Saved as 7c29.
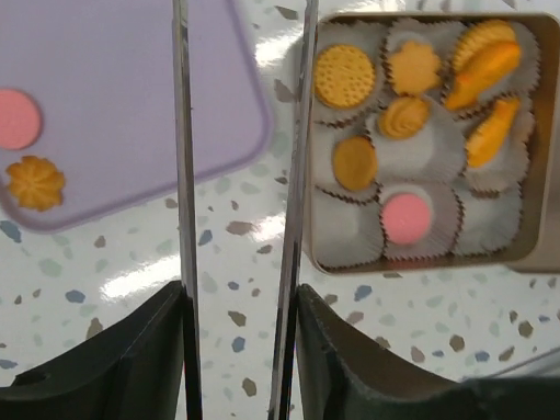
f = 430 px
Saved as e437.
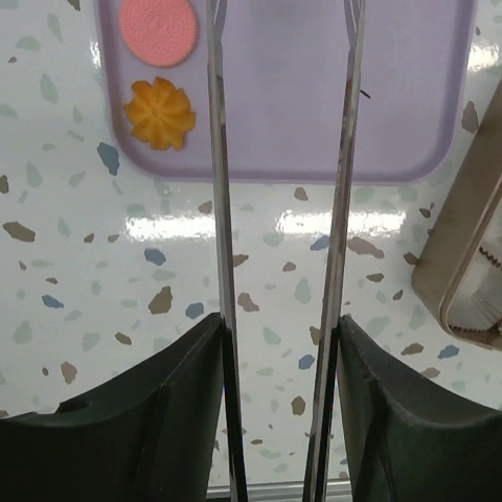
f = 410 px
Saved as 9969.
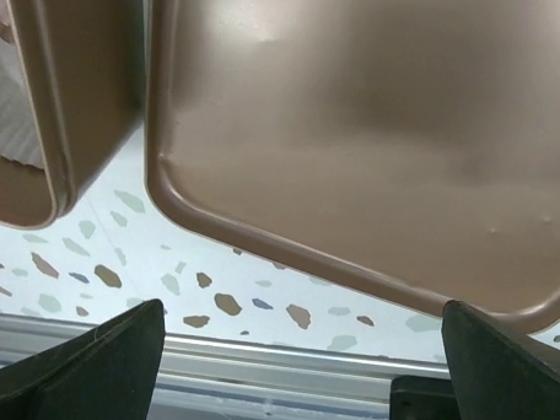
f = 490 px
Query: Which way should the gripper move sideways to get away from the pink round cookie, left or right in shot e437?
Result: Right
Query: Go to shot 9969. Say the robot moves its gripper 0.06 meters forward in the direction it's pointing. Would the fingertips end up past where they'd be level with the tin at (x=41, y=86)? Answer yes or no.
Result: Yes
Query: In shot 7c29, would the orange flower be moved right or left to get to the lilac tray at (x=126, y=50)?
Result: Right
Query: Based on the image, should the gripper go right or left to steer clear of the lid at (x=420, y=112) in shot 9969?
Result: Left
